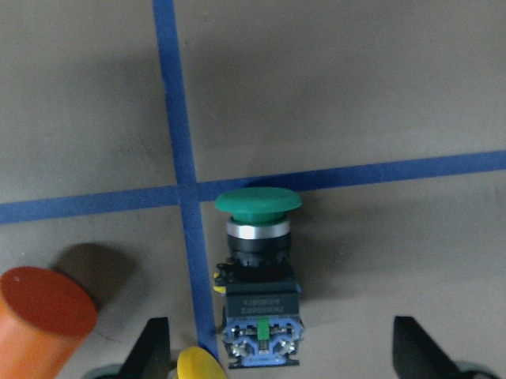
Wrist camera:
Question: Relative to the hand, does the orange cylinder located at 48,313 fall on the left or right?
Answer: Left, no doubt.

